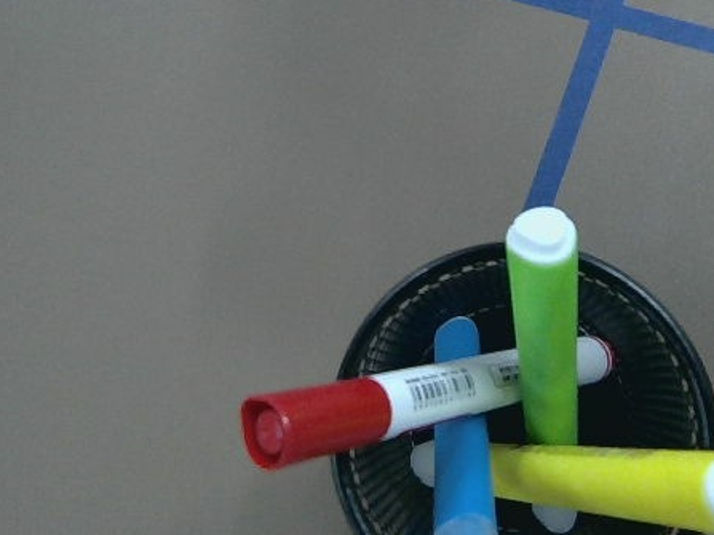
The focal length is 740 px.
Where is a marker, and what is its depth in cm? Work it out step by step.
Position in the image: (310, 422)
Opposite edges: (377, 375), (388, 438)
Size in the image = sqrt((388 - 377)^2 + (438 - 375)^2) = 64 px
Physical size: about 1.4 cm
Distance from the camera = focal length * physical size / size in the image = 740 * 1.4 / 64 = 16.2 cm
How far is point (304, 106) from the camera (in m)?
0.302
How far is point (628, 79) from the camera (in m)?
0.284
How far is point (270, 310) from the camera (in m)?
0.286
